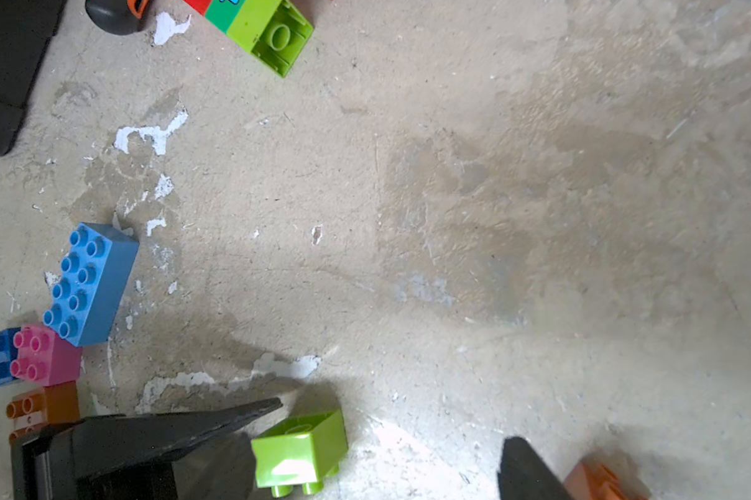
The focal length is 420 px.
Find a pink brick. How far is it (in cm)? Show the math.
Location: (48, 356)
Edge pixels: (18, 352), (80, 360)
Apparent size = √((80 − 18)² + (360 − 352)²) = 63 px
Actual size ≈ 3.7 cm
Depth = focal length × actual size ÷ apparent size = 420 × 3.7 ÷ 63 = 24.7 cm
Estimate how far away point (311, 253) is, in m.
0.222
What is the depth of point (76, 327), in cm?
24.8
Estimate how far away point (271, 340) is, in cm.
22.6
